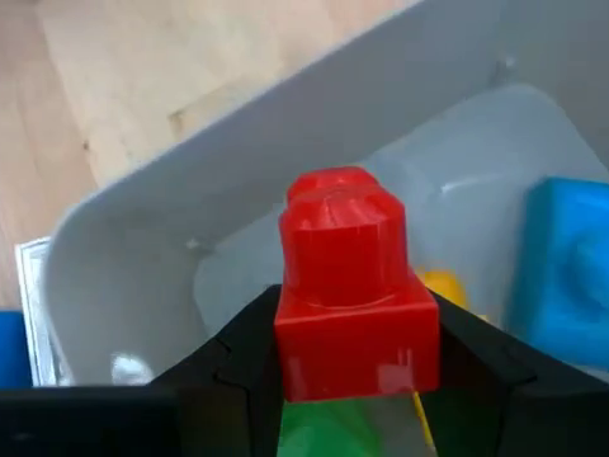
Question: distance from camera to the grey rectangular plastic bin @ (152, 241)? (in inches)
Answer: 5.7 in

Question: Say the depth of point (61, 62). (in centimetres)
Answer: 21.6 cm

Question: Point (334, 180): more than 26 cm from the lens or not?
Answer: nope

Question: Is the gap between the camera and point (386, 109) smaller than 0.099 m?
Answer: nope

